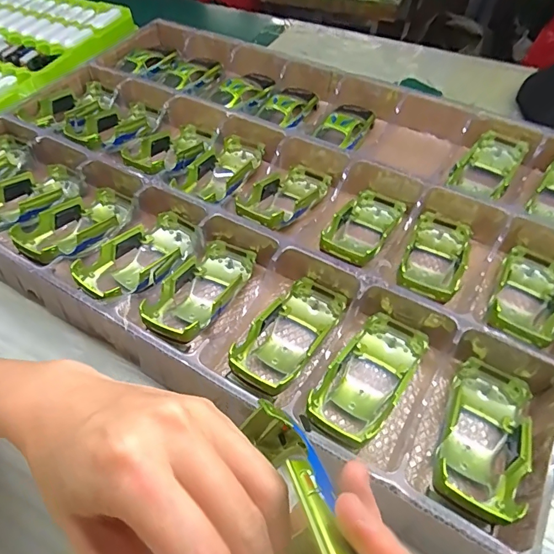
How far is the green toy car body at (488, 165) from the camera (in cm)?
47.2
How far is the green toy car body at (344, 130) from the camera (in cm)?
50.5
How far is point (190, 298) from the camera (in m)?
0.358
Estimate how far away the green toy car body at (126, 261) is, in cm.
39.8
